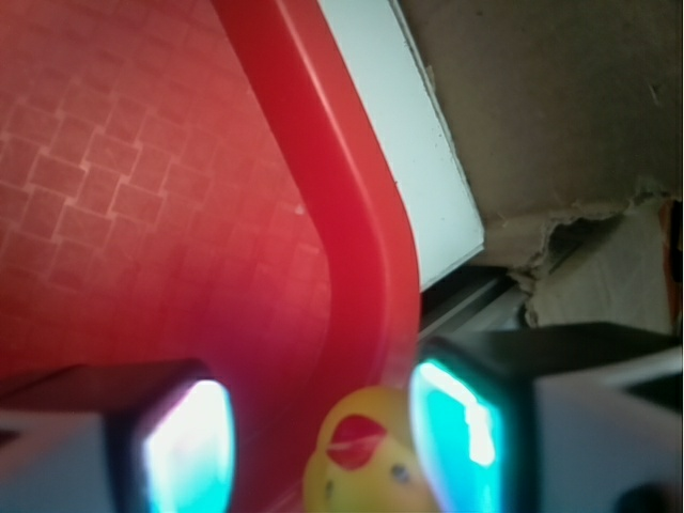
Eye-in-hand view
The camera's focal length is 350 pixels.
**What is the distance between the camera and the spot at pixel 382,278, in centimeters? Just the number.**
8.3

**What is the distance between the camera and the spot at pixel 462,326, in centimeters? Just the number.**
11.0

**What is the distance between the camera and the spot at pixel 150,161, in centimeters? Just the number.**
7.4

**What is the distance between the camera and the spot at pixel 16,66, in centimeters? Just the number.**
6.2

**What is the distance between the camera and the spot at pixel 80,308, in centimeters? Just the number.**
6.9

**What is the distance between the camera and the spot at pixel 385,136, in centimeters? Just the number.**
10.7

